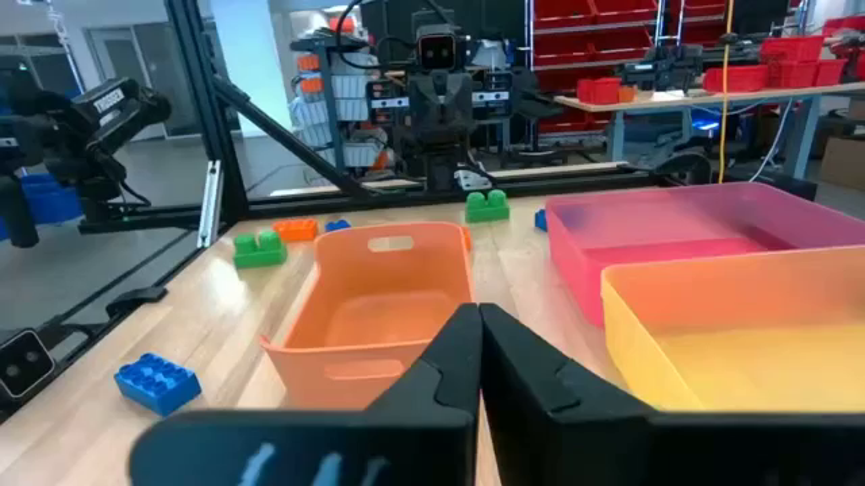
[INFO] forward end effector travel left to the blue block at (157, 384) (cm): 18.1
[INFO] lateral move to align with the blue block at (157, 384) (cm; positive means right): -22.6
[INFO] vertical aim offset for the blue block at (157, 384), gripper frame (cm; count up as positive): -16.3
